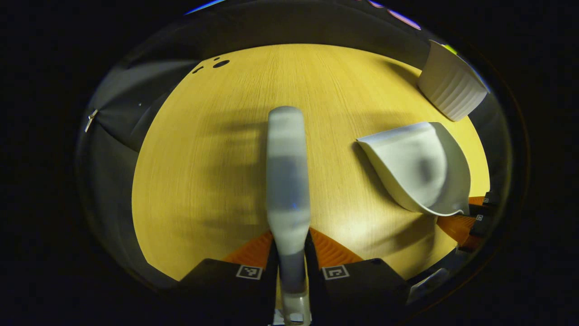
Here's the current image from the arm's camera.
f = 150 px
Input: distance from camera to point (396, 219)?
[A] 9 in [B] 13 in [C] 6 in
Output: C
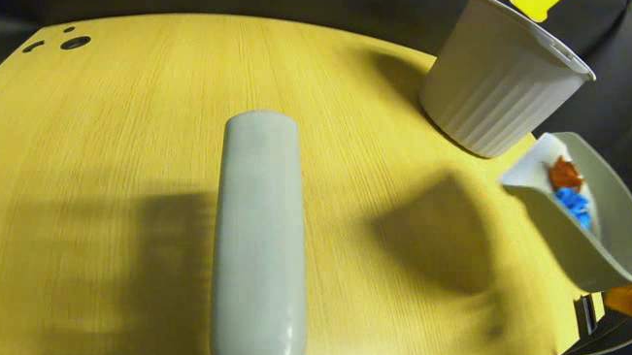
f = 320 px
Input: distance from camera to point (160, 343)?
[A] 1 in [B] 6 in [C] 3 in [D] 14 in
Output: B
